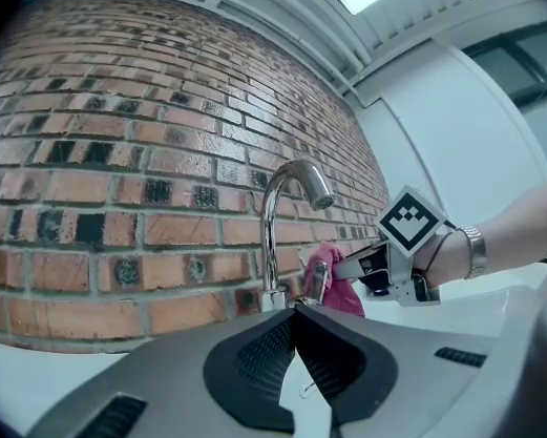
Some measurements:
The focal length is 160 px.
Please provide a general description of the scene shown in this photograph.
The photograph is a wide-angle view from a gripper, whose dark fingertips appear at the bottom, facing a curved metal faucet in front of a brick wall. On the right, a person's arm extends into view beside a second gripper-like device bearing a black-and-white marker, with a pink cloth near its tip. White surfaces and a pale ceiling are visible around the edges.
What's the depth of the surface at <158, 230> in this frame, in mm? Roughly is fine. Tell me briefly.
The surface at <158, 230> sits about 215 mm away.
How far away from the viewer does the surface at <231, 119> sit, in mm? Roughly is fine. Tell me briefly.
It's 369 mm away.
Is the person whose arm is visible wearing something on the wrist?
Yes, a metallic wristband.
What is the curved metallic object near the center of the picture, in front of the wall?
It is a shiny metal faucet.
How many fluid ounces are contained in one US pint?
16 US fluid ounces
